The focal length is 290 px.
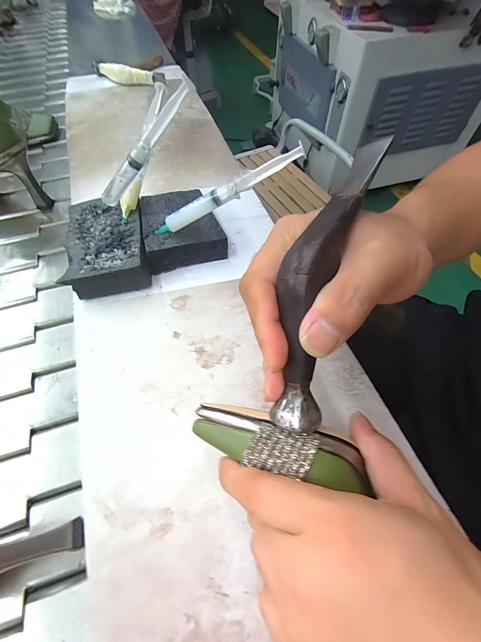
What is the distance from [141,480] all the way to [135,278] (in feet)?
0.61

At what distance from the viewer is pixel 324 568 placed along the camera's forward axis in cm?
11.9

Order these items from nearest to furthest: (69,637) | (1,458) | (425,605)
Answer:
(425,605)
(69,637)
(1,458)

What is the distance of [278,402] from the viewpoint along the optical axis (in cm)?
16.7

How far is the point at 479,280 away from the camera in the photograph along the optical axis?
44.5 cm

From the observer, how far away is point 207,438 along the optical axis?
18.2 centimetres

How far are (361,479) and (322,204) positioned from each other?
0.81 metres

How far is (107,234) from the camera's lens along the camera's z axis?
1.042ft

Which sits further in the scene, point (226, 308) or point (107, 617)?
point (226, 308)

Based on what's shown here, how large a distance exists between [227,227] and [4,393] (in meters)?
0.32

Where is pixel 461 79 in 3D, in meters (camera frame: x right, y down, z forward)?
(0.890, -0.970, 1.166)

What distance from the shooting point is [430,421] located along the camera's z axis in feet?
1.33

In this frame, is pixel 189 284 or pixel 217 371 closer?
pixel 217 371

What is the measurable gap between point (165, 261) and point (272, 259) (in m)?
0.19

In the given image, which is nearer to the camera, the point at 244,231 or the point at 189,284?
the point at 189,284

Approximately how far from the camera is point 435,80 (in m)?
1.12

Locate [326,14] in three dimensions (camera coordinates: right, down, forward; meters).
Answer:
(0.347, -1.230, 1.165)

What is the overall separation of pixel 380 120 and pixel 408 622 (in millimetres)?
1502

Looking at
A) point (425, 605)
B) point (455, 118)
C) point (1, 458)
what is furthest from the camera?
point (455, 118)

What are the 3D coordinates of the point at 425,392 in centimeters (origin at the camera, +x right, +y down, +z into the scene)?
(27.7, 10.7, 43.3)

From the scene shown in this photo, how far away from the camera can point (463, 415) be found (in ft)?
1.30

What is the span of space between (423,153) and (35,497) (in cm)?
186.7

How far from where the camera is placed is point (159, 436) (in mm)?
239
